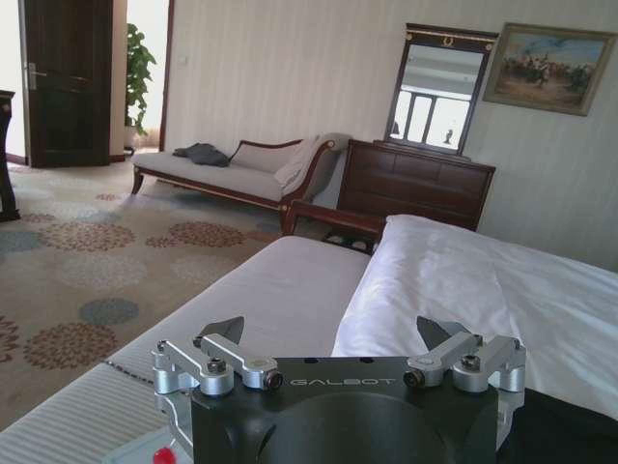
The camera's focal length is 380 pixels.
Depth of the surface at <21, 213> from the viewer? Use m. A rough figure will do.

2.6 m

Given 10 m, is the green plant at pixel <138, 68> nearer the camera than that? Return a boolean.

True

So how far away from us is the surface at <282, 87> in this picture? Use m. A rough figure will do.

3.6 m

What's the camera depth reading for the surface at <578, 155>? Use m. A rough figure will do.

3.1 m

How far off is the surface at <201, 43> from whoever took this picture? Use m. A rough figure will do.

3.8 m

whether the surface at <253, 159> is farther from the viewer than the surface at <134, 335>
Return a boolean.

True

